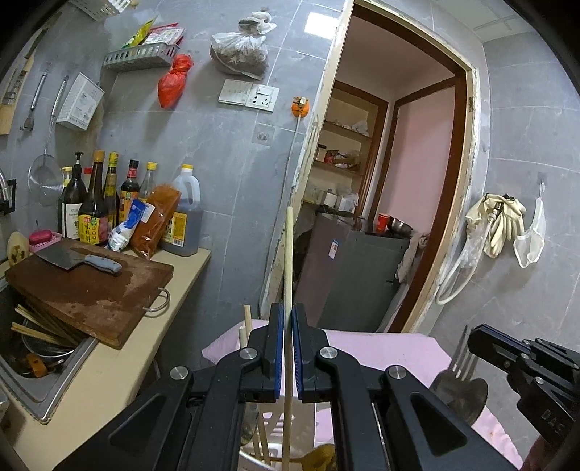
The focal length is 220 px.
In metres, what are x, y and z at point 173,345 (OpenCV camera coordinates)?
(-0.463, 0.379, 0.772)

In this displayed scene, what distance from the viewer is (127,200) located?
530 millimetres

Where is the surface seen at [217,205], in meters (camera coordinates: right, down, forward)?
(-0.209, -0.141, 0.640)

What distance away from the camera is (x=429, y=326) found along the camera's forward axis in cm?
90.1

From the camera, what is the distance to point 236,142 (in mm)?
585

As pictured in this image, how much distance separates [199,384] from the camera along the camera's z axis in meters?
0.066

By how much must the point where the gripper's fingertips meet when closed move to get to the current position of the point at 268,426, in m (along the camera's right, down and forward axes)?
(-0.016, 0.123, 0.027)

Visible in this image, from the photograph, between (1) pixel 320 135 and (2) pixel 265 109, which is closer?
(2) pixel 265 109

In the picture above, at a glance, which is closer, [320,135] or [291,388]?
[291,388]

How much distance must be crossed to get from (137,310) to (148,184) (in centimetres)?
44.7

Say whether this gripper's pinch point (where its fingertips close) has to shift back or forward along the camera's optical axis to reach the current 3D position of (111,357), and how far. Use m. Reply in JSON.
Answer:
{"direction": "forward", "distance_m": 0.078}

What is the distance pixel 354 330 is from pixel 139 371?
134.0 cm

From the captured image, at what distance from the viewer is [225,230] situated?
2.194ft

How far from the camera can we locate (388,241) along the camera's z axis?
1.159m

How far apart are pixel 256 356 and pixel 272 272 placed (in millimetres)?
662

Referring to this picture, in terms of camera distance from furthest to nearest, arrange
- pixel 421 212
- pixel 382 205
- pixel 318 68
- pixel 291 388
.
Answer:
pixel 382 205 → pixel 421 212 → pixel 318 68 → pixel 291 388

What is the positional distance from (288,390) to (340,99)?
2.301m

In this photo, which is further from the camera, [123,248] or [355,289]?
[355,289]

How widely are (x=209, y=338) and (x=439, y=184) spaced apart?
143.5 cm

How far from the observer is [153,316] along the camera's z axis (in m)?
0.320

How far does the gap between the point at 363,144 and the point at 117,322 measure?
7.335ft

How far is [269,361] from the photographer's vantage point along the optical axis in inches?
2.94

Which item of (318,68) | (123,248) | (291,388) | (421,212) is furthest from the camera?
(421,212)

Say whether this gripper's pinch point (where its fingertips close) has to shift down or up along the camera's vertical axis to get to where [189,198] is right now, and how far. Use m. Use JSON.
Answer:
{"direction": "up", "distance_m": 0.180}

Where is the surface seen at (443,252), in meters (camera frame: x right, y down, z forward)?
(0.691, 0.001, 0.812)

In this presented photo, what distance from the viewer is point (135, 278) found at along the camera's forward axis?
14.08 inches

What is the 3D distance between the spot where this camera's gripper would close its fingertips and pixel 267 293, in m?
0.642
